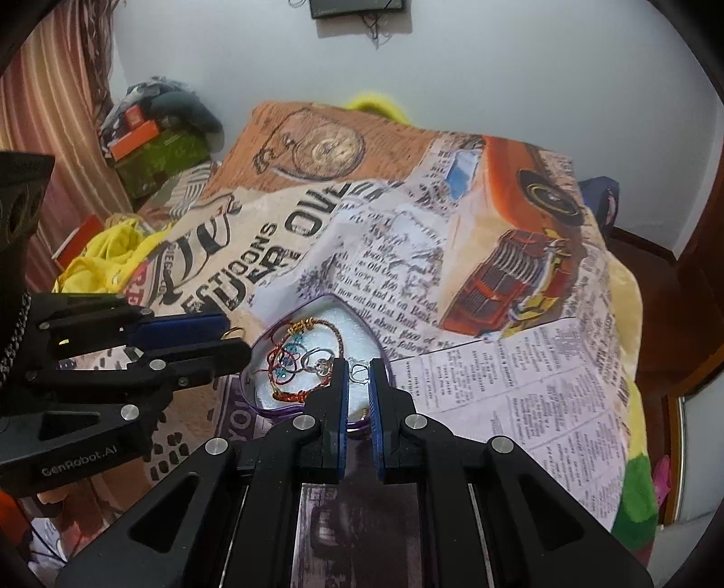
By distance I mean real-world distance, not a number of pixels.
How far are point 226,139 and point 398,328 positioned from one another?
1.686 metres

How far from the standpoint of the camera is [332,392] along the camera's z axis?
9.5cm

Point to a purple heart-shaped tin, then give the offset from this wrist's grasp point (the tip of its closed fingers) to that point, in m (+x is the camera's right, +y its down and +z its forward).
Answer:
(267, 337), offset (-0.063, -0.009, 0.066)

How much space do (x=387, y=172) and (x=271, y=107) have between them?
0.334m

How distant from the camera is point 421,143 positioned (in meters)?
0.554

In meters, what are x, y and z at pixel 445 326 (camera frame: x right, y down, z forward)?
(0.075, 0.022, 0.219)

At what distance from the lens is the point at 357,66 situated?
35.79 inches

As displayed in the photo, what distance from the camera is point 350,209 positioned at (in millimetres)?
265

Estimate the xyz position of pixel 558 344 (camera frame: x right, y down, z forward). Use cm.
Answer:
(16.9, 3.7, 18.3)

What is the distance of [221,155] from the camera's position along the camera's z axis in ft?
4.721

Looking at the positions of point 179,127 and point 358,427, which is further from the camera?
point 179,127

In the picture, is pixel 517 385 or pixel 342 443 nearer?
pixel 342 443

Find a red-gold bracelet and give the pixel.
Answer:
[317,327]

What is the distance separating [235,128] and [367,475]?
170.8 centimetres

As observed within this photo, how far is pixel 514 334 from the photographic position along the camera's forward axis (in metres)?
0.197

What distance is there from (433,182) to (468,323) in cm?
27.4

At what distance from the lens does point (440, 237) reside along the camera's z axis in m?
0.255

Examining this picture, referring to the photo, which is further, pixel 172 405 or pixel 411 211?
pixel 411 211

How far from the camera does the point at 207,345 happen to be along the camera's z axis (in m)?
0.112

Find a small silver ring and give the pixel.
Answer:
[359, 372]
